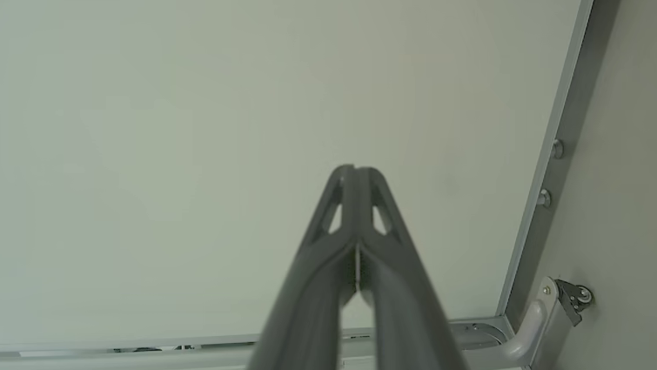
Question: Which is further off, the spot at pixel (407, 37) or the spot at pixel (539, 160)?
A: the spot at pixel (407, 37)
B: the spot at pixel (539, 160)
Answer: B

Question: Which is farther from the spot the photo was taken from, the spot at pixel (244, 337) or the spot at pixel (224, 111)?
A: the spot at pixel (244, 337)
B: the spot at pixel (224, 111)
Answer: A

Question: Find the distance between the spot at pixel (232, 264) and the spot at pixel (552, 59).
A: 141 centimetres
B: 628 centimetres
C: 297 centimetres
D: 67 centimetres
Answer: D

